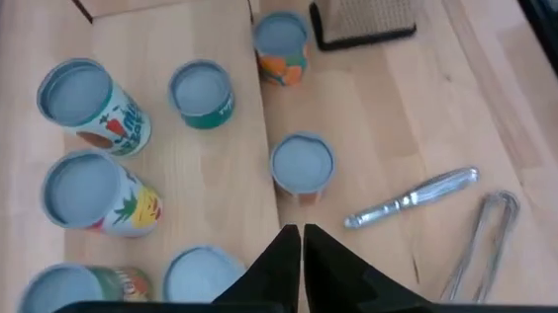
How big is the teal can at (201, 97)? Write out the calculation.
Real span ≈ 7.1 cm
Edge pixels: (193, 61), (209, 128)
Span in pixels = sqrt((209 - 193)^2 + (128 - 61)^2) = 69 px
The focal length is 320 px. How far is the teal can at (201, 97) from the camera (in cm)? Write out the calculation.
Depth = focal length * real span / span in pixels = 320 * 7.1 / 69 = 32.9 cm
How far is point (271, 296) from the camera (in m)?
0.060
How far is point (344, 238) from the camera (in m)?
0.345
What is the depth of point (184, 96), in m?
0.328
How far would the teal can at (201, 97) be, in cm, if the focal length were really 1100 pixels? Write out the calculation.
Depth = focal length * real span / span in pixels = 1100 * 7.1 / 69 = 113.2 cm
